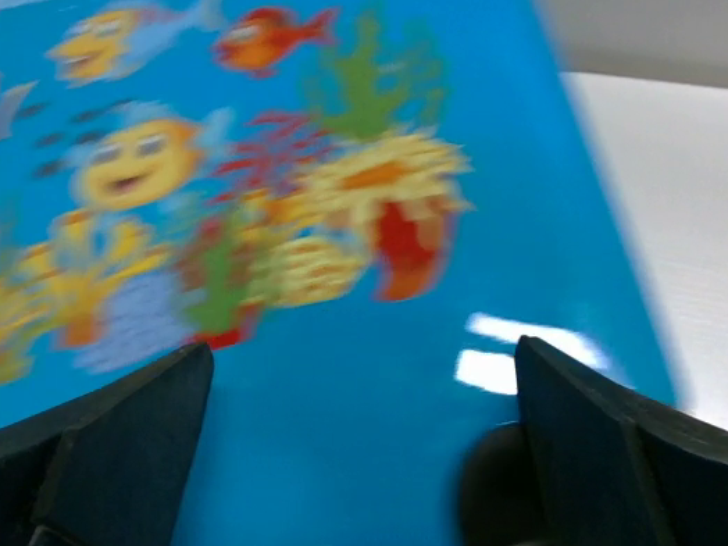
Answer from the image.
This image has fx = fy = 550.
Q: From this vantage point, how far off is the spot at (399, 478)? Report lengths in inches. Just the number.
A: 5.5
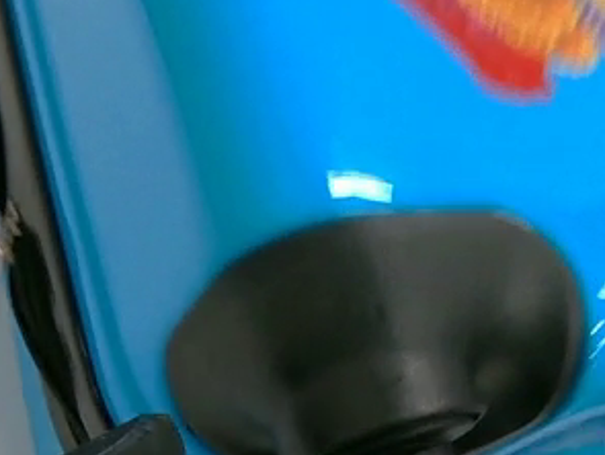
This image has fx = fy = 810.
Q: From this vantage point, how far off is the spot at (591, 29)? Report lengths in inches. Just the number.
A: 9.5
